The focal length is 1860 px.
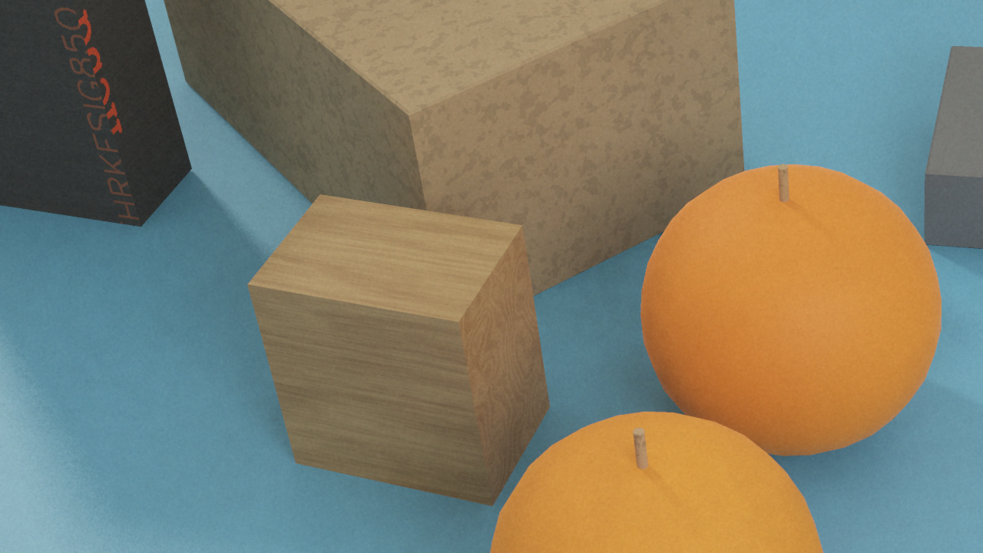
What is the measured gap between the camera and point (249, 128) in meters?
0.663

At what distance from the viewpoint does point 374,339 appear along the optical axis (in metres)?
0.487

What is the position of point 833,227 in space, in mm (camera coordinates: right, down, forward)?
(86, -12, 470)

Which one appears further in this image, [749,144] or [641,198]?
[749,144]

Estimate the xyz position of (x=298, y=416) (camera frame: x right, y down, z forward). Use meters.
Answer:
(-0.054, 0.039, 0.520)

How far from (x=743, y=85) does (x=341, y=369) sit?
0.738 feet

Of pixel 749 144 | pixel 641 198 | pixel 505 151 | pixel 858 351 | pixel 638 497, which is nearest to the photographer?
pixel 638 497

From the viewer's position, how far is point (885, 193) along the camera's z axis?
1.961 ft

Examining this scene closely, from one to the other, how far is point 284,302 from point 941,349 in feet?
0.623

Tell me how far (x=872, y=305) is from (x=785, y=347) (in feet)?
0.080

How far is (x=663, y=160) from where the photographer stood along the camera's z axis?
581 mm

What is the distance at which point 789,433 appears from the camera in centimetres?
47.7

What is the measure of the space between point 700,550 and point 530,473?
5.0cm

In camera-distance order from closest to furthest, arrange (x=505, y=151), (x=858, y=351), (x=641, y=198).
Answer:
(x=858, y=351), (x=505, y=151), (x=641, y=198)

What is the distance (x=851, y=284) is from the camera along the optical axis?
46.4 centimetres

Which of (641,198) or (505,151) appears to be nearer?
(505,151)

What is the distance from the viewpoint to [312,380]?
508mm

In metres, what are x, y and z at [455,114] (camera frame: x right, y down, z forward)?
(-0.010, -0.046, 0.528)

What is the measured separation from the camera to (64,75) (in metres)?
0.606

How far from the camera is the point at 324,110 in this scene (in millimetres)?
581

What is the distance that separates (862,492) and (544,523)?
0.122 meters

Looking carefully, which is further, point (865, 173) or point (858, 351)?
point (865, 173)

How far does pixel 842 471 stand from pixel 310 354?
147mm
